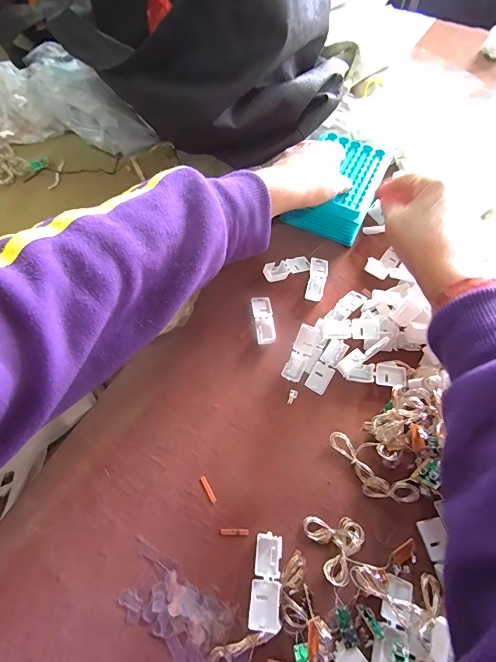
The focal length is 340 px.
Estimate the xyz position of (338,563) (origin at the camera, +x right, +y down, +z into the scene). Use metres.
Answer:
(0.067, 0.174, 0.254)

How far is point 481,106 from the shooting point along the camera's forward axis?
0.539 m

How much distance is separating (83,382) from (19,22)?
357mm

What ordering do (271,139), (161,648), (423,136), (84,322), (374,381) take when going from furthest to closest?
(423,136) → (271,139) → (374,381) → (161,648) → (84,322)

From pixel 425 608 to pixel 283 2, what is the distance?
1.530 feet

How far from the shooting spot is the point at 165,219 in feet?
0.726

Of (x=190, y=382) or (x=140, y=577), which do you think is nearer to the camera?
(x=140, y=577)

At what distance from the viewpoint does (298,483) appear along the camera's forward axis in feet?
0.928

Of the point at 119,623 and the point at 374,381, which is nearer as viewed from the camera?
the point at 119,623

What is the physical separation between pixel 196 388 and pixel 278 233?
0.212 metres

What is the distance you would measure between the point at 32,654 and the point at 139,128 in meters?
0.491

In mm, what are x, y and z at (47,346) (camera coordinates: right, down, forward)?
(-102, 8, 174)

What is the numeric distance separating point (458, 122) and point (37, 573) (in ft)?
2.350

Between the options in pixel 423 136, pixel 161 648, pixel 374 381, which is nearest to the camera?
pixel 161 648

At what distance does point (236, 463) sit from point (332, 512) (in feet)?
0.285

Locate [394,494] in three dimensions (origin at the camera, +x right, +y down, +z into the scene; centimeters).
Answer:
(11.7, 13.0, 27.1)

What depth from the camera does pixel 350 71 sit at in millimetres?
507

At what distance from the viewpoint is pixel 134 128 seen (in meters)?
0.395

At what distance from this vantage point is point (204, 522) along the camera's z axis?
270 millimetres

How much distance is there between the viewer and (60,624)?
23.8 cm

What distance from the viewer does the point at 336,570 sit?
0.827ft

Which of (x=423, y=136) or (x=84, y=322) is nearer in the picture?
(x=84, y=322)

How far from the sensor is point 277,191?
10.96 inches
